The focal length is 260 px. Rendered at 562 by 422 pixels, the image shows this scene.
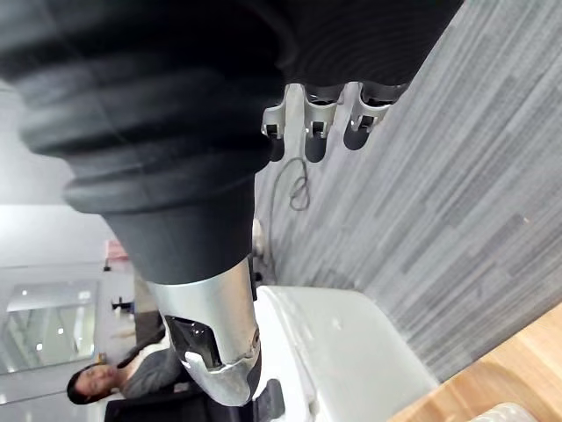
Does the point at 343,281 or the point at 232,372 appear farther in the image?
the point at 343,281

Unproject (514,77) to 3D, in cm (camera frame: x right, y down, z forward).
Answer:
(53.3, -31.1, 57.7)

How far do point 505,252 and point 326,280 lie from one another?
2.320 feet

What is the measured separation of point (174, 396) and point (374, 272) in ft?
3.193

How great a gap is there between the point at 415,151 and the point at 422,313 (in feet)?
1.620

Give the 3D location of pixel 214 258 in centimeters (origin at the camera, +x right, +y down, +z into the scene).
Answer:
(-1.6, 1.0, 7.2)

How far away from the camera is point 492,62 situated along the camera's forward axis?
0.613 m

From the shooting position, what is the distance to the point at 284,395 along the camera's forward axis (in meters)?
0.702

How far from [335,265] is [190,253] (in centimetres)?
115.6

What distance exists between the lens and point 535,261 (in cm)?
56.8

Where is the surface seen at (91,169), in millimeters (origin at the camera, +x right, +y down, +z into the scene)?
(-38, -11, 57)

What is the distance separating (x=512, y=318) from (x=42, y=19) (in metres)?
0.866

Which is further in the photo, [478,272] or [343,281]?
[343,281]

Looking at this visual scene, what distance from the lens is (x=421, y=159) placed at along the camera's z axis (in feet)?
2.606

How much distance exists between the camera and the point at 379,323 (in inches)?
35.22

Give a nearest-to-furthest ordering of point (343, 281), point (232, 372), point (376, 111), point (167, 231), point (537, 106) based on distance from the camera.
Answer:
point (167, 231) → point (232, 372) → point (376, 111) → point (537, 106) → point (343, 281)

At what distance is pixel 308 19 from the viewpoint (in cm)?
6.1

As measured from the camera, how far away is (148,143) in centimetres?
5.4

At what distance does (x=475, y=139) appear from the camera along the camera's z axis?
0.657 m

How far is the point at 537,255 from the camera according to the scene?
1.845 feet

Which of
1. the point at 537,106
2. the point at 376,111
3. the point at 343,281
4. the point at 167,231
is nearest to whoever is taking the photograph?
the point at 167,231

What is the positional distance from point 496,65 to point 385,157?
0.364m

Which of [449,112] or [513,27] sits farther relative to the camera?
[449,112]
